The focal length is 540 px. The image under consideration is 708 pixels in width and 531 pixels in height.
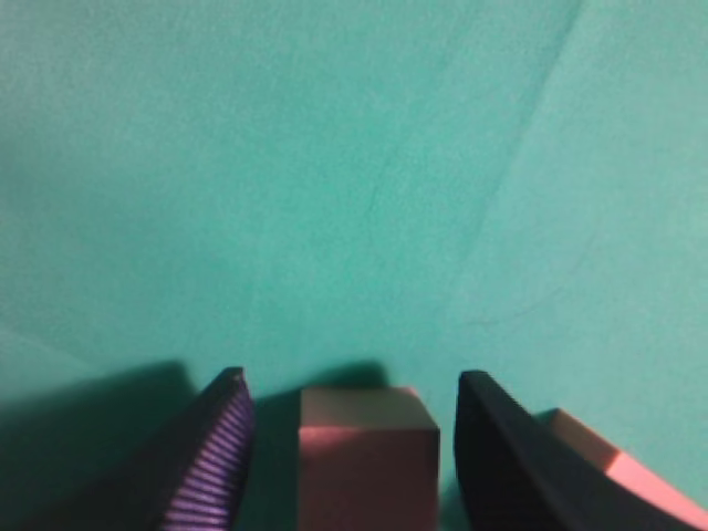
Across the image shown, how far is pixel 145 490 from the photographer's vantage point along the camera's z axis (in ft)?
0.24

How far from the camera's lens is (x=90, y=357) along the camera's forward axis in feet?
0.46

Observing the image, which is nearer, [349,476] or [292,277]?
[349,476]

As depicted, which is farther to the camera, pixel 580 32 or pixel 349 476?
pixel 580 32

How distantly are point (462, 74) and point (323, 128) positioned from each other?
0.04 meters

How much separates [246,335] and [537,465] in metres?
0.08

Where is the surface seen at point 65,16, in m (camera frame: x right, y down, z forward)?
(-0.074, -0.058, 0.139)

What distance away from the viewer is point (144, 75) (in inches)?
5.54

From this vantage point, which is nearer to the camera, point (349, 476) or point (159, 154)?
point (349, 476)

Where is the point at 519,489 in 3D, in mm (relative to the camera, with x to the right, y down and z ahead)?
(24, 36, 81)

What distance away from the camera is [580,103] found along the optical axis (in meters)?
0.15

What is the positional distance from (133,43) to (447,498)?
14.6 centimetres

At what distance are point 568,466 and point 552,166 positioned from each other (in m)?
0.09

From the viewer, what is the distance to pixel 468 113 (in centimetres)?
14.4

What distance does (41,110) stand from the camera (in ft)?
0.46

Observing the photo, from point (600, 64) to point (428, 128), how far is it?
0.05m

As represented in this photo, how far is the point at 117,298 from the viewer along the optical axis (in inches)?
5.54

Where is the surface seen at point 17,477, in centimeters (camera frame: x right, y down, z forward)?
(-8.7, 6.0, 14.0)

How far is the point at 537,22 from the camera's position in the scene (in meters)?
0.14

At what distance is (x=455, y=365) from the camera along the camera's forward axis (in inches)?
5.80
